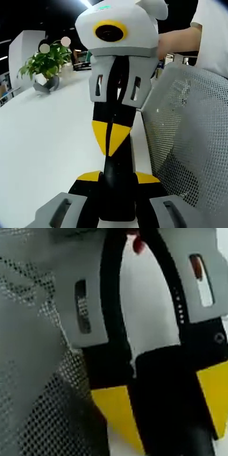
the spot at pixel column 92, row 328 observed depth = 13.1 centimeters
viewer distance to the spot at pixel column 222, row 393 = 12.2 centimeters
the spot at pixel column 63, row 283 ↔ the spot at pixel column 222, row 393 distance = 10.5 centimeters
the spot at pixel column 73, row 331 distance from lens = 13.3 centimeters
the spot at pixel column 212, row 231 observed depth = 10.4 centimeters
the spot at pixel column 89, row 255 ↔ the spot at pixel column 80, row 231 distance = 1.3 centimeters
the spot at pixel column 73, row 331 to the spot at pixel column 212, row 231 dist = 8.7 centimeters
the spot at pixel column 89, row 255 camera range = 12.0 centimeters
